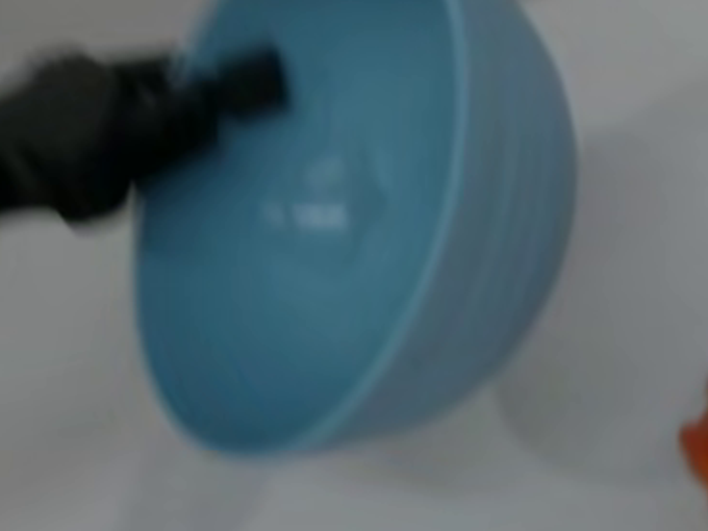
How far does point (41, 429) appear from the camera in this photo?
2.135 feet

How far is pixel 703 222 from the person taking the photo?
42.4 centimetres

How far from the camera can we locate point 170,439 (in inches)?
22.15

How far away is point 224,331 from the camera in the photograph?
1.288 feet

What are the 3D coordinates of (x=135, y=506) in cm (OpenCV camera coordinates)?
(-10.4, 11.5, 55.4)

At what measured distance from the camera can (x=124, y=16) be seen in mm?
705

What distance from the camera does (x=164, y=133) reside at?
384mm

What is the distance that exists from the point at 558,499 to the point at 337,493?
105 millimetres

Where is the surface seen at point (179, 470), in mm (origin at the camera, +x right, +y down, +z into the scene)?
(-82, 96, 544)

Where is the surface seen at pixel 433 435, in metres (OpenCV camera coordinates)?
(0.031, 0.067, 0.454)

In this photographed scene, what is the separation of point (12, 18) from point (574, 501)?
497mm

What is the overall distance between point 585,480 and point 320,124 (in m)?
0.15

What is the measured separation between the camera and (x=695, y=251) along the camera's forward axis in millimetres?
419

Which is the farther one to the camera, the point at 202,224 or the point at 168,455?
the point at 168,455

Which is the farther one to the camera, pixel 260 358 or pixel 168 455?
pixel 168 455

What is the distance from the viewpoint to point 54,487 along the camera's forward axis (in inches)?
24.01

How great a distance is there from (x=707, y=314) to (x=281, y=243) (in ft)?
0.48

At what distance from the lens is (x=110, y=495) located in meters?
0.57

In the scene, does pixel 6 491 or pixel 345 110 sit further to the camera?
pixel 6 491

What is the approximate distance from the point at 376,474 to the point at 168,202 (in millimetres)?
138

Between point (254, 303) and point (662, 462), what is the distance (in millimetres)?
145
